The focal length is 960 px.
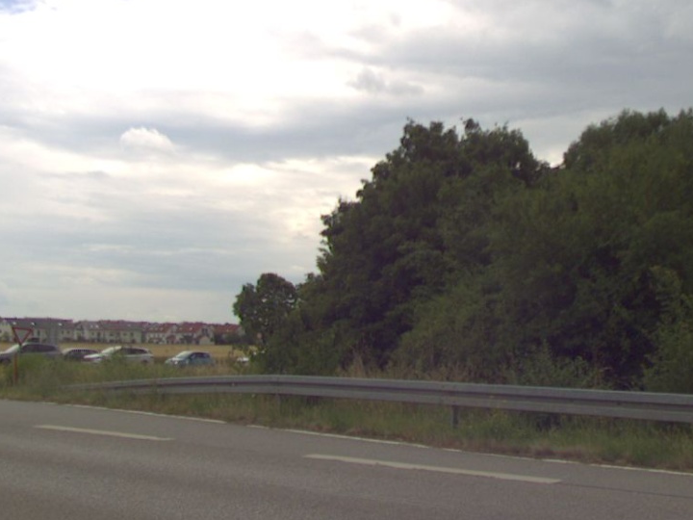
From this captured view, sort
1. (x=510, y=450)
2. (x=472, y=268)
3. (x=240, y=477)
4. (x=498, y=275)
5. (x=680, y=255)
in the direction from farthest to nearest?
(x=472, y=268), (x=498, y=275), (x=680, y=255), (x=510, y=450), (x=240, y=477)

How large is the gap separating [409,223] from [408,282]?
1950 mm

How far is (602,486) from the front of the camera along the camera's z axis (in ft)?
29.4

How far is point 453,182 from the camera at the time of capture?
110ft

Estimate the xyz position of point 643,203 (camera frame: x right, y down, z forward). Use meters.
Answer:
(5.79, -1.05, 18.78)

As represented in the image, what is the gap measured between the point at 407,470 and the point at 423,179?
22248 mm

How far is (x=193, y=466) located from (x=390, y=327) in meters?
18.1

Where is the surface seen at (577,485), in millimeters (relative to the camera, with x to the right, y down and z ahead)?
(2215, 2095, 9061)

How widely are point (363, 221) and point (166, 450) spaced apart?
1965 cm

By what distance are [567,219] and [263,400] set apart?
279 inches

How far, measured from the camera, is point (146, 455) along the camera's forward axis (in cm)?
1176

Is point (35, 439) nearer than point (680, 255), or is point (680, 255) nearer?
point (35, 439)

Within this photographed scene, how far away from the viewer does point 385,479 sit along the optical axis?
9.57 meters

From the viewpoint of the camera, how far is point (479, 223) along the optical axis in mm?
24325

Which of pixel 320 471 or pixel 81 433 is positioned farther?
pixel 81 433

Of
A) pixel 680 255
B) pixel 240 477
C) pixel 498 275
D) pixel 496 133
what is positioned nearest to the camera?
pixel 240 477

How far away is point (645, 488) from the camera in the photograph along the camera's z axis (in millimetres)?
8775

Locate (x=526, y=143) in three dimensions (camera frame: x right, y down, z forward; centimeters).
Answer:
(630, -392, 3393)

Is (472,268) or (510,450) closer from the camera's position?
(510,450)

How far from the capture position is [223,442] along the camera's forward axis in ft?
43.2

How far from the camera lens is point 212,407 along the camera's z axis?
679 inches

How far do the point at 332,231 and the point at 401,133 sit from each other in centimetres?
450

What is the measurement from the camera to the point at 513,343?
18759 mm
